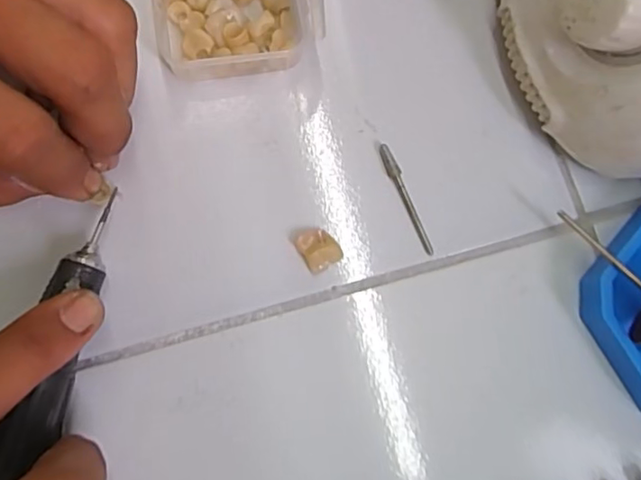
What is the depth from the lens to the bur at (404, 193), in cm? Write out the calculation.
Opposite edges: (379, 143), (433, 253)
Physical size parallel to the image plane ≈ 4.6 cm
Apparent size = sqrt((433 - 379)^2 + (253 - 143)^2) = 123 px
Focal length ≈ 560 px
Depth = focal length * physical size / apparent size = 560 * 4.6 / 123 = 20.9 cm
